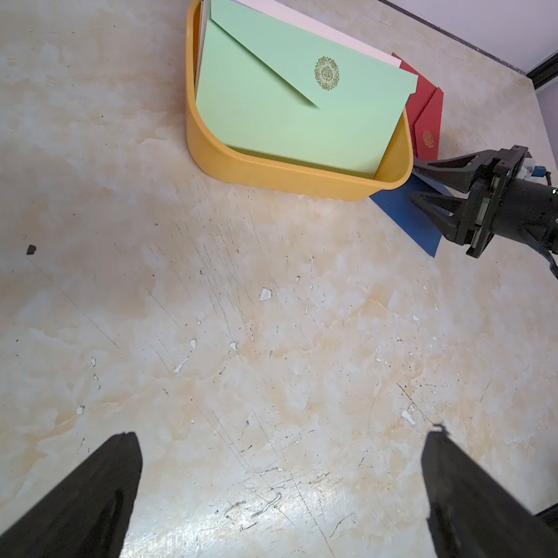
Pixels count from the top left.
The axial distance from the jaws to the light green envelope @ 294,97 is 28.3 centimeters.
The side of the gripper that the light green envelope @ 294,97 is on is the right.
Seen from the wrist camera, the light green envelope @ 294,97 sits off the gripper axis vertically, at 8.1 centimeters up.
